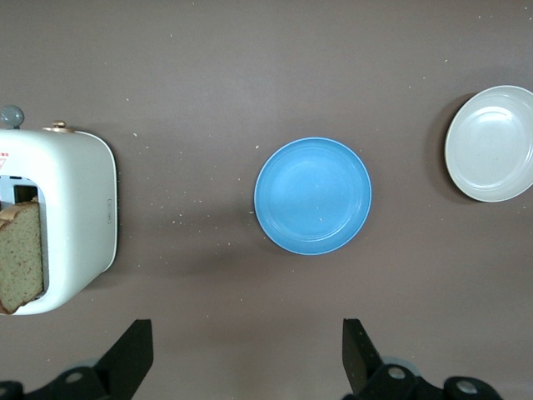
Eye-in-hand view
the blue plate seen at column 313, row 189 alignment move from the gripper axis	Right: 9 centimeters / up: 5 centimeters.
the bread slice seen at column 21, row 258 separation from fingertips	31 centimeters.
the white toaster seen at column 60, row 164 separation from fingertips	32 centimeters.
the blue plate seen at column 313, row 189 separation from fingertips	41 centimeters.
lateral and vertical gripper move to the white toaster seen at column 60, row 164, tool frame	Left: 23 centimeters / up: 9 centimeters.
